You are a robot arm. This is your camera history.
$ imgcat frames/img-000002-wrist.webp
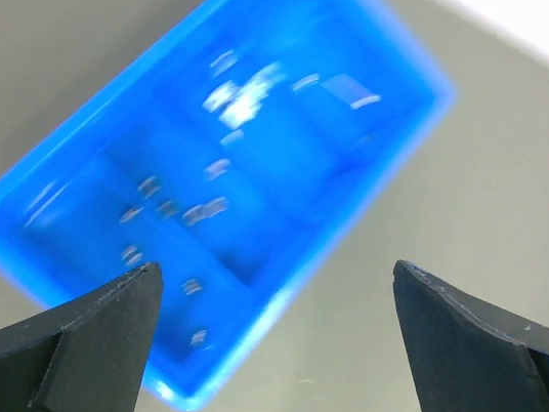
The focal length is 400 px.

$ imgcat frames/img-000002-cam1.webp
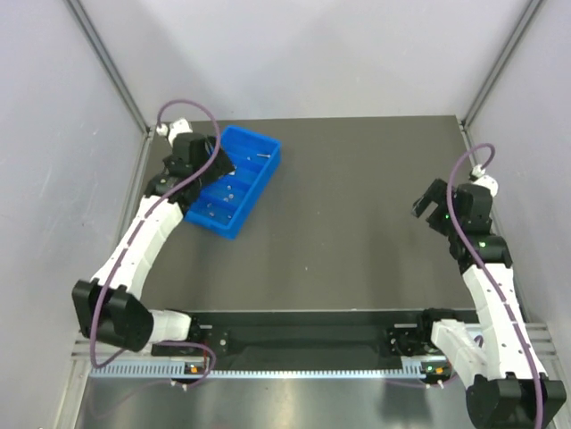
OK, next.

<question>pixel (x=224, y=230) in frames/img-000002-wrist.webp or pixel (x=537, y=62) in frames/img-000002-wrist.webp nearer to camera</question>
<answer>Pixel (x=224, y=230) in frames/img-000002-wrist.webp.</answer>
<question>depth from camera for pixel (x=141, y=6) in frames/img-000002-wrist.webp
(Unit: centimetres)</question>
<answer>Roughly 37.3 centimeters.</answer>
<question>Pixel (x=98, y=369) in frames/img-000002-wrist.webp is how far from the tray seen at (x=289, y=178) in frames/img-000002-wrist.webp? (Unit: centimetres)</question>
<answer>Roughly 31.0 centimeters.</answer>
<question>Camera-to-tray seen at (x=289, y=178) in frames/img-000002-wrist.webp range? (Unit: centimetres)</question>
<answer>Roughly 39.4 centimeters.</answer>
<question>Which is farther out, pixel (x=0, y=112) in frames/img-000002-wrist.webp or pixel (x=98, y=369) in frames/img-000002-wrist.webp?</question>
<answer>Pixel (x=0, y=112) in frames/img-000002-wrist.webp.</answer>
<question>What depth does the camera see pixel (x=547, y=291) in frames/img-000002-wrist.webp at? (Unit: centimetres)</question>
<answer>Roughly 48.5 centimeters.</answer>
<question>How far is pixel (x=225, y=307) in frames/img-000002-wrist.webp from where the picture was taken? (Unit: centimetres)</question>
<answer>Roughly 36.0 centimeters.</answer>
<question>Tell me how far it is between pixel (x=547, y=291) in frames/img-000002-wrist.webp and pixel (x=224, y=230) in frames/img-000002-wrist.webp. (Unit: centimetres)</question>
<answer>Roughly 40.8 centimeters.</answer>
